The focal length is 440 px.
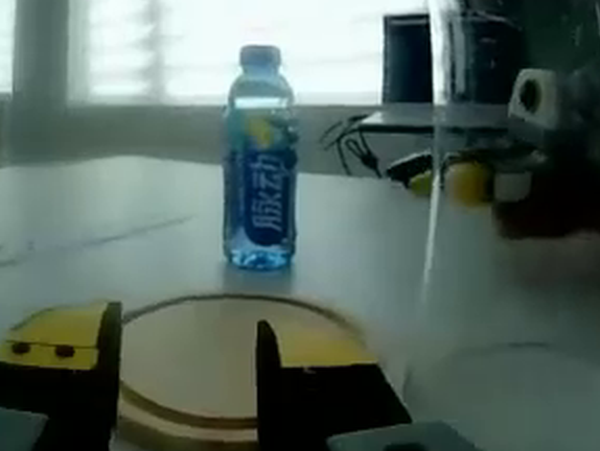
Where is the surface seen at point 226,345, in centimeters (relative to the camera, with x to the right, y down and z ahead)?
(-4.1, 7.4, 25.9)

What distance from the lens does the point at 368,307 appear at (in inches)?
13.80

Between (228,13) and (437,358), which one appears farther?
(228,13)

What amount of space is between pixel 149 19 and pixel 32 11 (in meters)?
1.083

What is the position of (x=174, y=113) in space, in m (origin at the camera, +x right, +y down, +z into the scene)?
(-0.532, -0.473, 1.788)

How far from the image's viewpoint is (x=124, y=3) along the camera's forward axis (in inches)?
70.58

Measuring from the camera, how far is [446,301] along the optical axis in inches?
13.94

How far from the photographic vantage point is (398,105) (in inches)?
42.06

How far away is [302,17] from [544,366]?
1.483m

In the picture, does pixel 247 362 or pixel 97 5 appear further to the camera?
pixel 97 5

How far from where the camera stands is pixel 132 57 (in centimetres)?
182.6

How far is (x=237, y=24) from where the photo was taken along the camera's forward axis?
1.574 meters

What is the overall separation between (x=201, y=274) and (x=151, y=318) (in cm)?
13.0

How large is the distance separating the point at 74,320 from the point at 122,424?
0.395ft

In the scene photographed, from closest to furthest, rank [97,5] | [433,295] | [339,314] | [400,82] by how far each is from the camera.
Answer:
[339,314] → [433,295] → [400,82] → [97,5]

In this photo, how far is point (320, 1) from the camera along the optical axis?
1.419m

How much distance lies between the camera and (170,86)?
176.9 cm

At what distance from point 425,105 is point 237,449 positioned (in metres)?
1.012

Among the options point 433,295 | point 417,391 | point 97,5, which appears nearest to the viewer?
point 417,391

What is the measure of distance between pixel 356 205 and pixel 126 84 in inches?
62.17

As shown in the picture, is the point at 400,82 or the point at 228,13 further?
the point at 228,13

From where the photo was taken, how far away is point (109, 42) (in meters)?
1.872

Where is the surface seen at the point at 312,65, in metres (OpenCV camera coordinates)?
(0.055, -0.556, 1.493)
